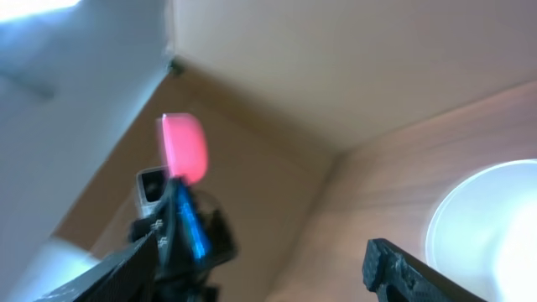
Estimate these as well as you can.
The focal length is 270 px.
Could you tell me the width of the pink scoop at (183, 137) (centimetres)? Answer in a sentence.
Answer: The breadth of the pink scoop at (183, 137) is about 3.8 centimetres.
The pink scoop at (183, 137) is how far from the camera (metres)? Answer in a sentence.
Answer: Measured from the camera, the pink scoop at (183, 137) is 0.245 metres away.
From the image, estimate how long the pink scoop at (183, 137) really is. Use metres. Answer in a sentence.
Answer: The overall length of the pink scoop at (183, 137) works out to 0.066 metres.
